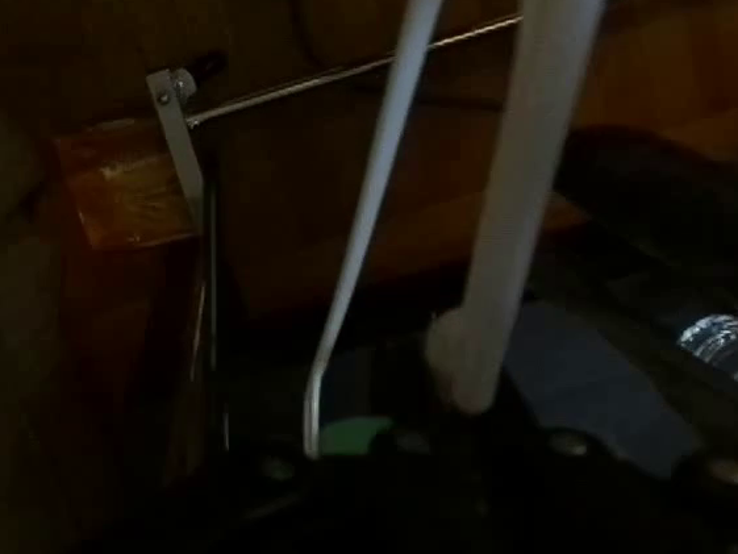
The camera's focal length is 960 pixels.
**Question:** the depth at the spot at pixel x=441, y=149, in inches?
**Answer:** 43.1

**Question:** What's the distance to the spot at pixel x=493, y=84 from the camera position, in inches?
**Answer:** 42.5

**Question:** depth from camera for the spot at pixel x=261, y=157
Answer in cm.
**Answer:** 107.3

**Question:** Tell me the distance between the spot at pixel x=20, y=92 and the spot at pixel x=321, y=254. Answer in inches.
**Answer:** 15.0

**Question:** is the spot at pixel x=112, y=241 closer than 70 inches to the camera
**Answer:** Yes

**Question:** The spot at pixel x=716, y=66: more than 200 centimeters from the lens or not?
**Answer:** No

